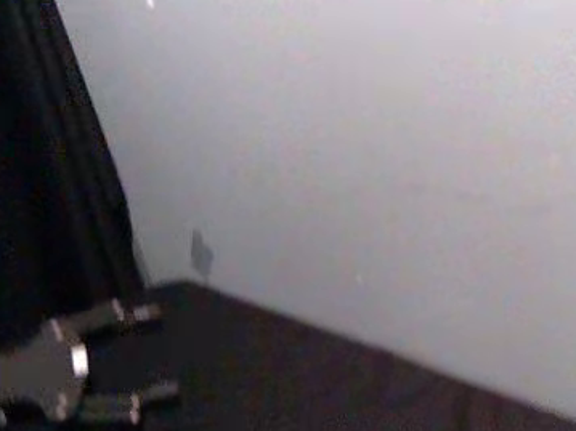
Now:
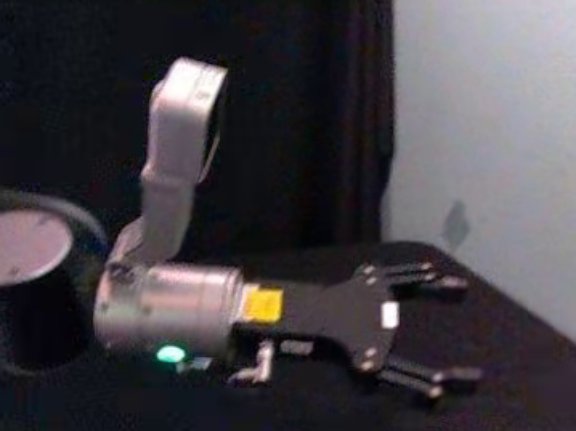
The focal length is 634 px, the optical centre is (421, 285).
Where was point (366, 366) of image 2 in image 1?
[62, 415]
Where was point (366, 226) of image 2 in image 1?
[123, 280]
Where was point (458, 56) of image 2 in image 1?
[147, 97]
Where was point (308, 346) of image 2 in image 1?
[1, 415]
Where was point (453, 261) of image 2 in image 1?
[204, 289]
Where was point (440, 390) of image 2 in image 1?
[138, 414]
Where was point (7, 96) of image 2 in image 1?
out of view
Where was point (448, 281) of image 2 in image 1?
[140, 314]
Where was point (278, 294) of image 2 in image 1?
out of view
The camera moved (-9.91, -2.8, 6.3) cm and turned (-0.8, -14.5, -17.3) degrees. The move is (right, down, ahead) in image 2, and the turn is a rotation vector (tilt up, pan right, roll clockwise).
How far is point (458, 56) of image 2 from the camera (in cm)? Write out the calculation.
In image 1: (147, 97)
Lens distortion: small
With the camera's turn undone = (147, 97) rotated by (0.8, 14.5, 17.3) degrees = (383, 53)
Parallax in x = 383 - 458 = -75 px
Pixels from centre = 383 - 421 = -38 px
Depth = (focal length * move right - pixels from centre * move ahead) / parallax = (634 * (-9.91) - (-38) * 6.3) / (-75) = (-6282.94 - (-239.4)) / (-75) = -6043.54 / (-75) = 80.6 cm
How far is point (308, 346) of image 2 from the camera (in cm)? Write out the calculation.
In image 1: (1, 415)
Lens distortion: too large to triangulate
Depth by eye ~ 37.9 cm
